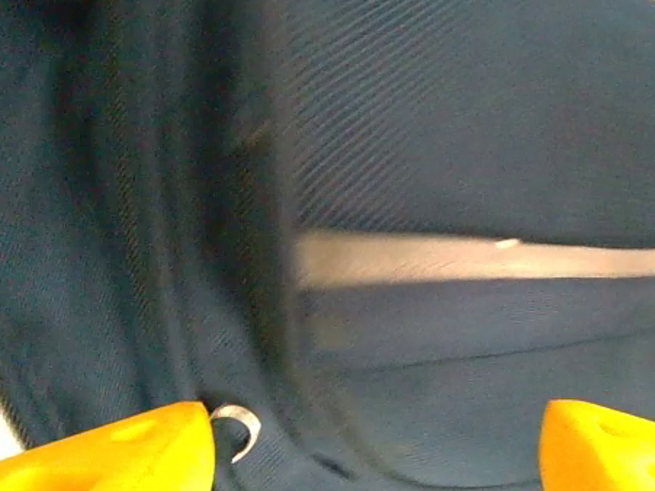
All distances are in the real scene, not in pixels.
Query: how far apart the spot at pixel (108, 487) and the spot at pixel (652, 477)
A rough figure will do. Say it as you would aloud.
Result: six centimetres
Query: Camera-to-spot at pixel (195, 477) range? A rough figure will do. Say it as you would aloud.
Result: nine centimetres
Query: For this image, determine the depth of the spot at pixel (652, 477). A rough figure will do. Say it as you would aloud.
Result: seven centimetres
